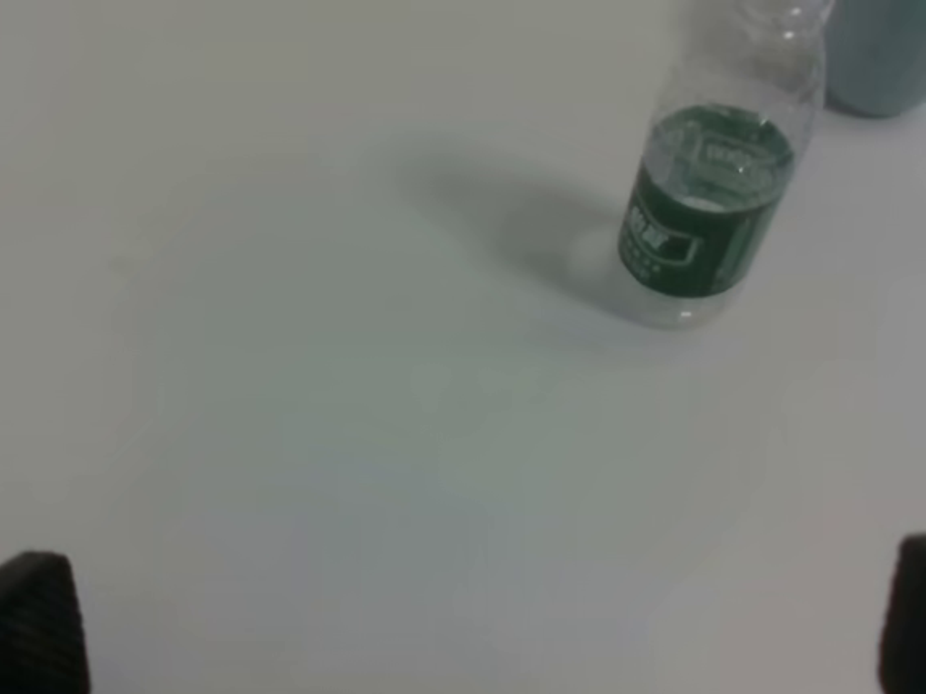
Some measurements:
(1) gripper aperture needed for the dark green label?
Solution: 0.050 metres
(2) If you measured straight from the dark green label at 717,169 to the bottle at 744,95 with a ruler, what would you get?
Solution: 0.026 metres
